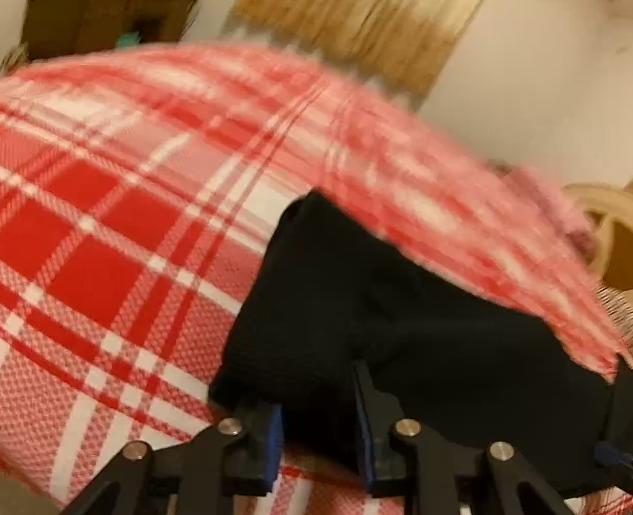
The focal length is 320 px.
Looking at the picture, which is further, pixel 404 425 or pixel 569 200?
pixel 569 200

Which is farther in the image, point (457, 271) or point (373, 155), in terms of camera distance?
point (373, 155)

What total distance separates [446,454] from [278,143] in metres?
0.25

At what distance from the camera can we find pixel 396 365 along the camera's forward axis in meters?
0.13

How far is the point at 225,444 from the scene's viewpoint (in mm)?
66

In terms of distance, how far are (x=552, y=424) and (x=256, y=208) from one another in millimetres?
252

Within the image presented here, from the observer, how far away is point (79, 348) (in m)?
0.07

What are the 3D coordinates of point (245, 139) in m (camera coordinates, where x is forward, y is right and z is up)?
(0.226, -0.053, 0.091)

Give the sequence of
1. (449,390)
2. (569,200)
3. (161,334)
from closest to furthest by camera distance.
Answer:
1. (161,334)
2. (449,390)
3. (569,200)

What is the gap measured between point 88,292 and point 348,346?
100 mm

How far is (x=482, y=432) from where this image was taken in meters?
0.14

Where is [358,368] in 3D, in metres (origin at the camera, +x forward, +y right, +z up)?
(0.107, 0.015, -0.039)

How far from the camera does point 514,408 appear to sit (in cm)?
15.3

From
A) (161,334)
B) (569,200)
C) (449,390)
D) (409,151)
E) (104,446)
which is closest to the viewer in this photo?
(104,446)

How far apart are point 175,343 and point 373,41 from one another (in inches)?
92.51

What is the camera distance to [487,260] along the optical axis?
1.073 ft

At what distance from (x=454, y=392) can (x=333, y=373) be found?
8.1 centimetres

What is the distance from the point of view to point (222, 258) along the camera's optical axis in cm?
13.2

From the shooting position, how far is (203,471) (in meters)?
0.06

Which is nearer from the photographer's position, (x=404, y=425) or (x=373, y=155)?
(x=404, y=425)

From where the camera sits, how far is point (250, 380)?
0.09 meters

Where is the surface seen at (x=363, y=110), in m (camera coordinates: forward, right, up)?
(0.655, 0.106, 0.335)

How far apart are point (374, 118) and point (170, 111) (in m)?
0.53
